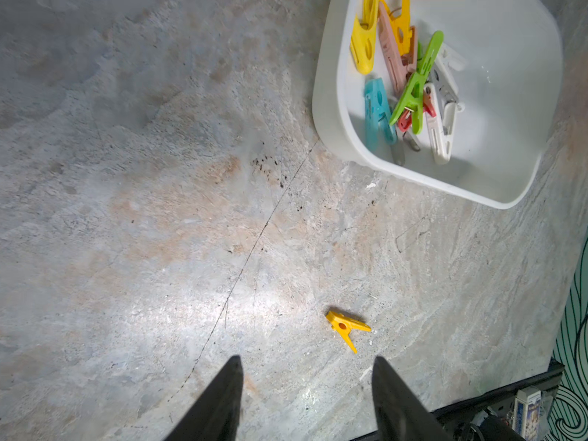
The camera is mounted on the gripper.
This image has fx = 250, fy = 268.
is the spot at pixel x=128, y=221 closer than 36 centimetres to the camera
yes

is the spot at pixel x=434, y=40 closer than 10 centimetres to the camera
no

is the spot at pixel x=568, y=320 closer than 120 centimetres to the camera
yes

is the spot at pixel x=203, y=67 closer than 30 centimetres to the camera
yes

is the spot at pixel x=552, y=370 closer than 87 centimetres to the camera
yes

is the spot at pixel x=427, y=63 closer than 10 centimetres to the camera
no

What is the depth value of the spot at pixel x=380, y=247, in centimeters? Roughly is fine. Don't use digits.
twenty-six centimetres

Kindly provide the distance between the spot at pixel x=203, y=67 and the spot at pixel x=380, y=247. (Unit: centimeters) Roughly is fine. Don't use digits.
twenty-two centimetres

